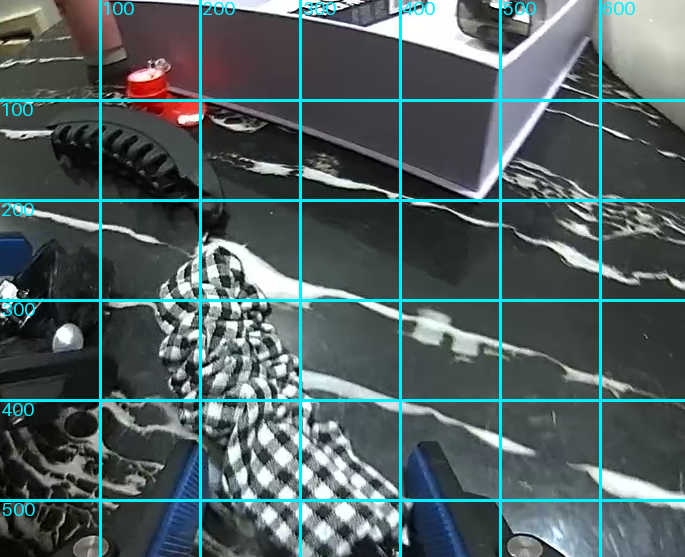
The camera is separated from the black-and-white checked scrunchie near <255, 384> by 114 mm.
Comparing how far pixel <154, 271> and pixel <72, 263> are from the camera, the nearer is pixel <72, 263>.
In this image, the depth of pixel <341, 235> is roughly 178 mm.
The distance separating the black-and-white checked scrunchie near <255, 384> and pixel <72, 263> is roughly 84 mm.
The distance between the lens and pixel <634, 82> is 244 mm.
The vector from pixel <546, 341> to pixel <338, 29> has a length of 132 mm.
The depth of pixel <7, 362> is 106 mm.
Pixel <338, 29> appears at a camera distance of 168 mm.
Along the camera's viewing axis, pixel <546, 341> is 148 mm out.
